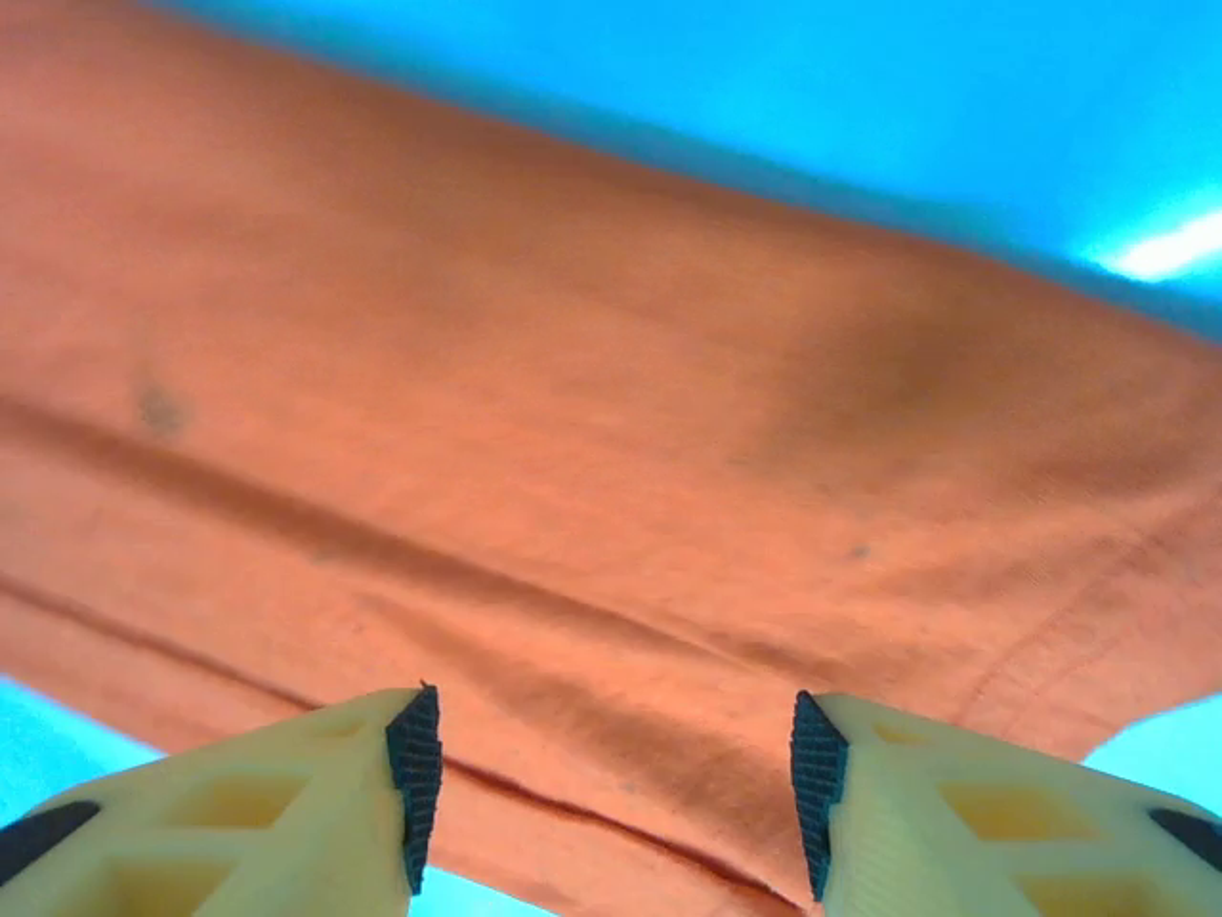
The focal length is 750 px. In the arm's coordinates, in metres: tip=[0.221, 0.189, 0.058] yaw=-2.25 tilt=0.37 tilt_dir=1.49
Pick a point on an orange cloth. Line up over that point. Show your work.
Orange cloth: at (396, 390)
Where the gripper would land: (702, 492)
Gap right in the picture: about -0.057 m
Gap up in the picture: about 0.009 m
Picture right, in the arm's axes = (cos(yaw), sin(yaw)) = (cos(-2.25), sin(-2.25)) = (-0.628, -0.778)
Picture up, in the arm's axes = (-sin(yaw), cos(yaw)) = (0.778, -0.628)
Move = gap right * picture right + gap up * picture up = -0.057 * (-0.628, -0.778) + 0.009 * (0.778, -0.628) = (0.043, 0.039) m
New position = tip + move = (0.221, 0.189) + (0.043, 0.039) = (0.264, 0.228) m
Length of the move = sqrt(0.043^2 + 0.039^2) = 0.058 m
Lined up already (within 0.02 m)? 0.058 >= 0.02, so no
